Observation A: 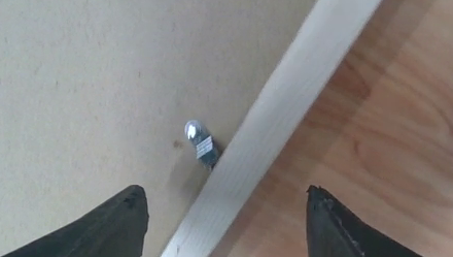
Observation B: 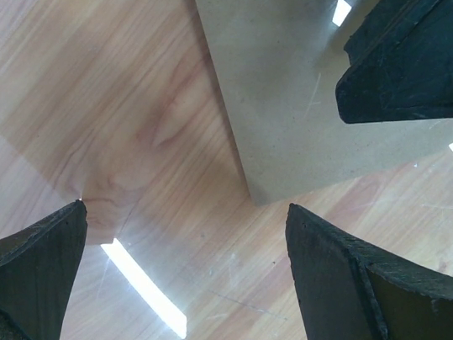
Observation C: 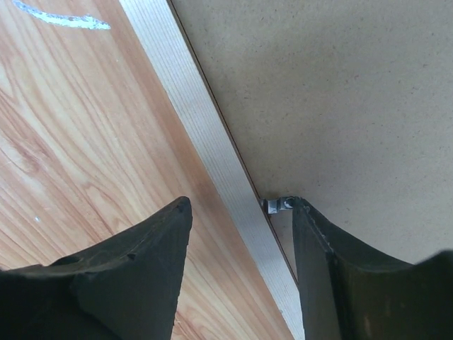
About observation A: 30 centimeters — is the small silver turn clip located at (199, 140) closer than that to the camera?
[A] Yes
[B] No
A
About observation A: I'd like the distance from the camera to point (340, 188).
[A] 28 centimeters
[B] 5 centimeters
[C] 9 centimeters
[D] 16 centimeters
D
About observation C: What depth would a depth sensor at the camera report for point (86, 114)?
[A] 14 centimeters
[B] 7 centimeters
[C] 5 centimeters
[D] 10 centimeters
A
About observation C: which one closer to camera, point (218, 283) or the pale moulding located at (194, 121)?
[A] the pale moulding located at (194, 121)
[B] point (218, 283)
A
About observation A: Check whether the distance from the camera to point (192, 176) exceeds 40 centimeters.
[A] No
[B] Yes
A
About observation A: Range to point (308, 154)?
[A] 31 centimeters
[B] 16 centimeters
B
